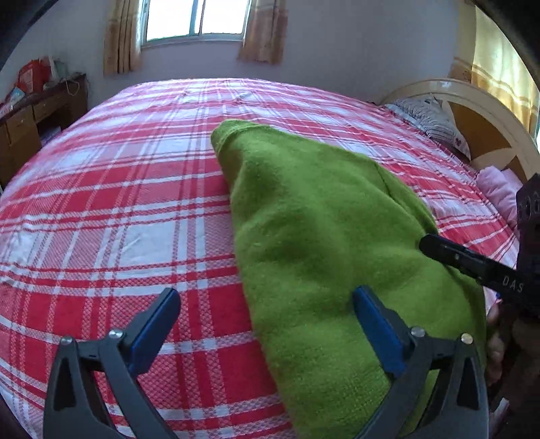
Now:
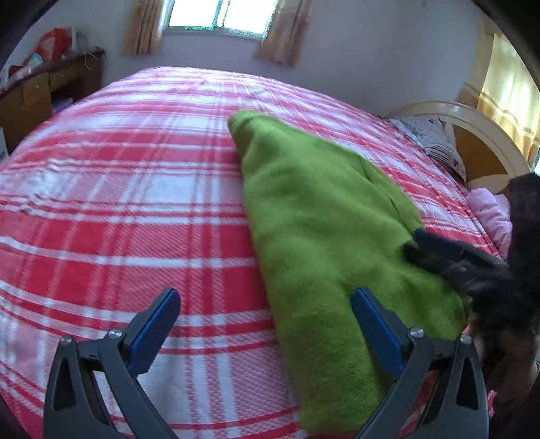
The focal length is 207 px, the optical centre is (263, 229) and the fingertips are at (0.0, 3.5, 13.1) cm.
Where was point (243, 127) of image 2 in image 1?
[229, 146]
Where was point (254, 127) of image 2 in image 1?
[242, 145]
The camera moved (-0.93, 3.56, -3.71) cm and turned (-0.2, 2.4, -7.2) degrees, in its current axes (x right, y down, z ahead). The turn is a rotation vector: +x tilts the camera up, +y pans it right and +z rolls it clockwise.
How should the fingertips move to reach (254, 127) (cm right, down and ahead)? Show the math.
Same point in image 1: (242, 145)
Lens distortion: too large to triangulate
Estimated depth ≈ 19.6 cm
Right of the camera ≈ -0.9 cm
Down from the camera ≈ -10.6 cm
From the fingertips = (right, down, depth) - fingertips = (-0.9, -10.6, 19.6) - (0.0, 3.5, 13.1) = (-0.9, -14.1, 6.5) cm
Between the fingers? no
